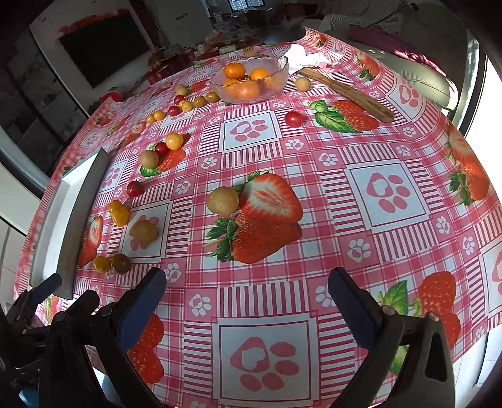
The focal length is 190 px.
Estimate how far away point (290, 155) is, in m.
0.185
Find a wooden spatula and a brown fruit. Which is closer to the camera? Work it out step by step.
Wooden spatula: pixel (345, 91), depth: about 21.1 cm
Brown fruit: pixel (223, 201), depth: about 15.6 cm
Depths: 15.6 < 21.1
Closer: brown fruit
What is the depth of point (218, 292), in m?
0.138
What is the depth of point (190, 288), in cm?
14.6
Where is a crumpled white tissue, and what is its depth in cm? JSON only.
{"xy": [303, 60], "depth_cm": 26.1}
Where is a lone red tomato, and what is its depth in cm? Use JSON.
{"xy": [293, 118], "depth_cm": 19.2}
